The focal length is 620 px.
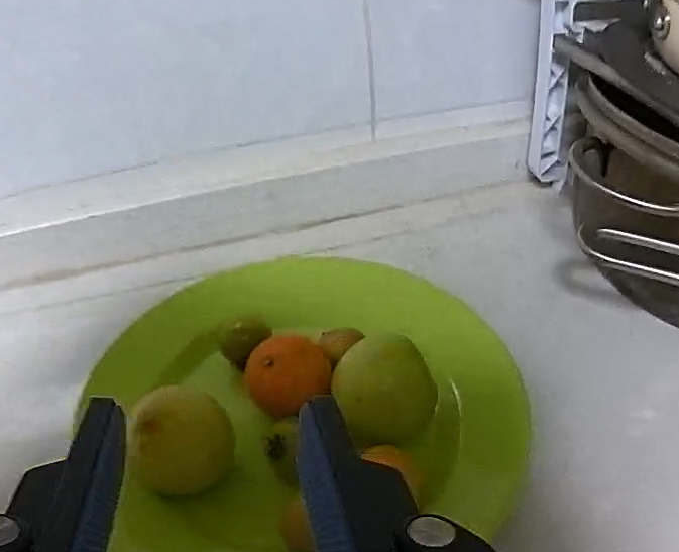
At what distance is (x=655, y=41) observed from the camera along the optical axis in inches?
12.60

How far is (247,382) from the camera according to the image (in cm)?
28.8

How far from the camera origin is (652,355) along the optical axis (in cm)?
32.8

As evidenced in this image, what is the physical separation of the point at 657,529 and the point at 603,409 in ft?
0.243

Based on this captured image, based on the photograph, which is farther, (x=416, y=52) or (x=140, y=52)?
(x=416, y=52)

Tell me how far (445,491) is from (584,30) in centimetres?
29.8

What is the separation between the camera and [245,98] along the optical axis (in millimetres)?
377

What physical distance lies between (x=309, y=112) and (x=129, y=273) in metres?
0.161

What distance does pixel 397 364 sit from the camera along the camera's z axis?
0.267 meters

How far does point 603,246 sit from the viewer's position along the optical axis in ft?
0.963

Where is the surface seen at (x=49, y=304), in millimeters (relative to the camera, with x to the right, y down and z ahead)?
(-187, 20, 373)

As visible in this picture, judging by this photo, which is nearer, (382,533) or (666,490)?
(382,533)

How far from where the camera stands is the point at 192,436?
24.3 cm

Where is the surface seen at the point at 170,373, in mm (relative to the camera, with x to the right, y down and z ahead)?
(-88, 52, 316)

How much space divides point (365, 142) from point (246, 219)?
98 mm

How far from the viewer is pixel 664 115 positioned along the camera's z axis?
0.296 metres

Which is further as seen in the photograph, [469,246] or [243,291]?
[469,246]

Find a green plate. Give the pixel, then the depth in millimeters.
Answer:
[490,411], 286 millimeters
